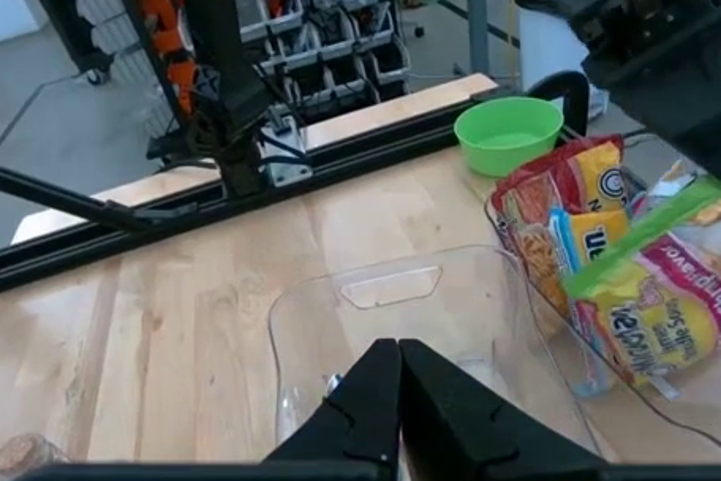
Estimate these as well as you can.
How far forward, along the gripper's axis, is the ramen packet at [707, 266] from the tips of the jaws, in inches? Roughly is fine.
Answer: 6
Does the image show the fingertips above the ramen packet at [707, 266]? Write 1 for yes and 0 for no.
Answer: 0
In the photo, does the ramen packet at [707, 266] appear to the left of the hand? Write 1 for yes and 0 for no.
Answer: 0
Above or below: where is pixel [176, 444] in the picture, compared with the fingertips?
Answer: below
